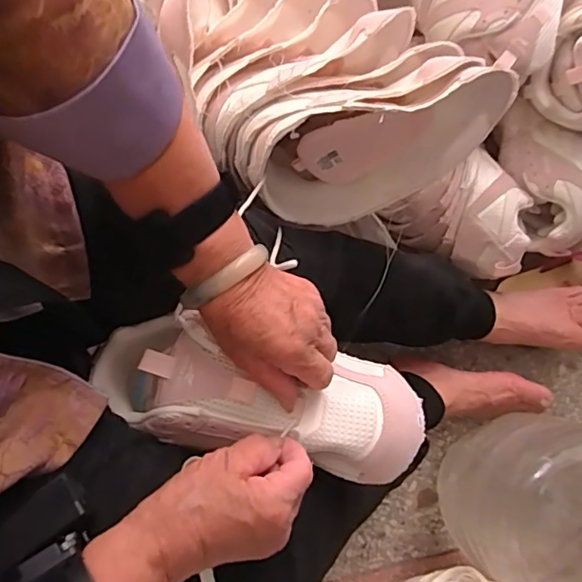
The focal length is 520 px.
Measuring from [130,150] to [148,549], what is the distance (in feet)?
0.675

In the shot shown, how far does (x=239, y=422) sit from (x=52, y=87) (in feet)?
0.769

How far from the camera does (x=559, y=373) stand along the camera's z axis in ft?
2.354

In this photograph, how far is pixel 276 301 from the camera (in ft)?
1.082

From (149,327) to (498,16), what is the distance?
479 mm

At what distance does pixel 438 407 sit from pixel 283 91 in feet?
1.318

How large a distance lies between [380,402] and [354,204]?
9.33 inches

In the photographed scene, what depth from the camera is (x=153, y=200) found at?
0.293 m

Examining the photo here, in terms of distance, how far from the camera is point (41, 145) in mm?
273

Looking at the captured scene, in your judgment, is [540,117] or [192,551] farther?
[540,117]

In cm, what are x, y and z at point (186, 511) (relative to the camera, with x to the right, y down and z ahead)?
(-5.6, 11.9, 27.8)

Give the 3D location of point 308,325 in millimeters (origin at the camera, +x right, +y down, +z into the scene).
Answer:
(11, 22, 325)

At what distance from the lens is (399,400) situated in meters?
0.374

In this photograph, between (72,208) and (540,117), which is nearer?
(72,208)

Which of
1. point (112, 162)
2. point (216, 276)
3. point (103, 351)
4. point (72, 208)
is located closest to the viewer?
point (112, 162)

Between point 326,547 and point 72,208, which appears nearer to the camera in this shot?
point 72,208

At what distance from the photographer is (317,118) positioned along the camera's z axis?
17.95 inches

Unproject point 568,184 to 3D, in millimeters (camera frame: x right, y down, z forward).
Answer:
(333, -128, 619)

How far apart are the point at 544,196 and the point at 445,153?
215 millimetres

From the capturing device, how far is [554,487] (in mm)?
447

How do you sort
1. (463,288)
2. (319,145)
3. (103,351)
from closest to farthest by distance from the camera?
(103,351) < (319,145) < (463,288)

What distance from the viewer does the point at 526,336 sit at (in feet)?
2.138

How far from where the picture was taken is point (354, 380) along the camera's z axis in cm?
39.0
